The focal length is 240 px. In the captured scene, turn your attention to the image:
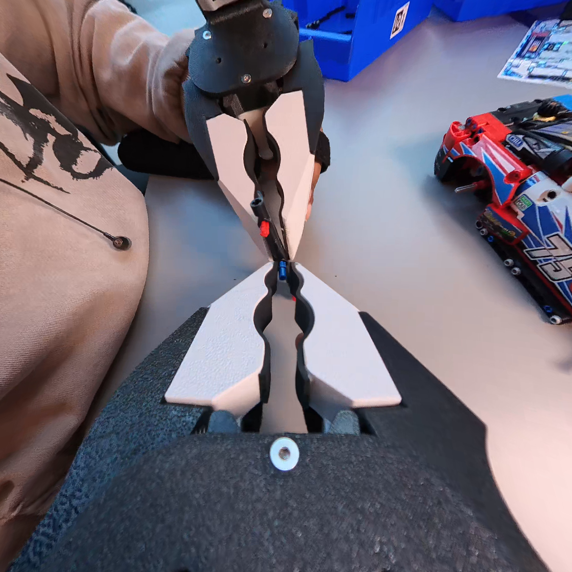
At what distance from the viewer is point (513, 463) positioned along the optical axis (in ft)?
0.434

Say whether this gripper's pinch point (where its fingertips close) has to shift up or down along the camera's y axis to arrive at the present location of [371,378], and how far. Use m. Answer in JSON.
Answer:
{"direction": "down", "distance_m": 0.041}

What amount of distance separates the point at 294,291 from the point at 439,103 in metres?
0.349

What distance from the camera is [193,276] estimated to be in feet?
0.709

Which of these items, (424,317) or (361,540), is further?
(424,317)

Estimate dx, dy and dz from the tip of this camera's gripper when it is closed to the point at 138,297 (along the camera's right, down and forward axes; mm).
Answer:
(-123, 24, 48)

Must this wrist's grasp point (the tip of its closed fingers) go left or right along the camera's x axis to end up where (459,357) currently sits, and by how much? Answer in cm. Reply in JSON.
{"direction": "right", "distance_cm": 11.7}

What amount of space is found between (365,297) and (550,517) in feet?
0.478

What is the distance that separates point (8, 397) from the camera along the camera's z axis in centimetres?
13.4

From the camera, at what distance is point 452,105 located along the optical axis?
0.978ft

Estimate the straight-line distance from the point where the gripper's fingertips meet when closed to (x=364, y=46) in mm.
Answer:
376

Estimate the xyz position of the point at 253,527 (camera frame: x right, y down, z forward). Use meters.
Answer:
(-0.005, 0.041, 0.040)

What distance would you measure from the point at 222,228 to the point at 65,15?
26.1 cm

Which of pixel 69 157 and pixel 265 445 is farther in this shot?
pixel 69 157

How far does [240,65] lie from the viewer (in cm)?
15.0

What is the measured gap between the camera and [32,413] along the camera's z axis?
0.142 metres

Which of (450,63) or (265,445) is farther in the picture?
(450,63)

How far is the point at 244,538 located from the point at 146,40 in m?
0.378

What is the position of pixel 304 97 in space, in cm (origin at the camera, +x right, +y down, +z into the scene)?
(1.2, -11.5, 14.7)

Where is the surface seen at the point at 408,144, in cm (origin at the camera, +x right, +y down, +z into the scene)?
(13.9, -16.0, 27.2)

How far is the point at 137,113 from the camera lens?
0.270 metres

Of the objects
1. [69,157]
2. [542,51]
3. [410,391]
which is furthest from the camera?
[542,51]

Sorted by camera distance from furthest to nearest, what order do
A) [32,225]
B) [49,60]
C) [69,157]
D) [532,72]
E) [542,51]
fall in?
1. [542,51]
2. [532,72]
3. [49,60]
4. [69,157]
5. [32,225]

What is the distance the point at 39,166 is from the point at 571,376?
0.398 meters

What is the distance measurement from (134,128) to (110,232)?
0.621 ft

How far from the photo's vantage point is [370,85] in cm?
34.3

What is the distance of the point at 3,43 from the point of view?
214 mm
